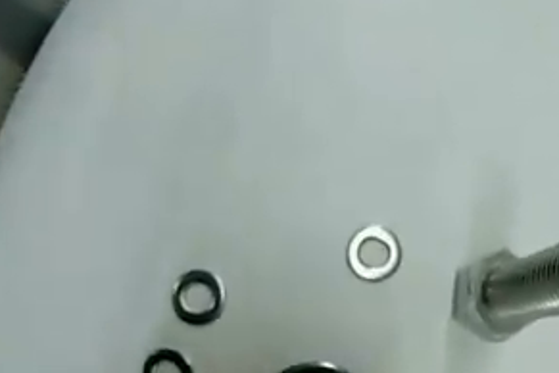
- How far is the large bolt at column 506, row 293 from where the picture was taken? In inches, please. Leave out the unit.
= 4.3
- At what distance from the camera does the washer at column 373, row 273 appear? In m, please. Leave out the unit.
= 0.140
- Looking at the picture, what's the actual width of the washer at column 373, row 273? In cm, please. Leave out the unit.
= 1.9
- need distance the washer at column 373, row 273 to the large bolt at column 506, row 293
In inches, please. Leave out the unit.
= 1.9
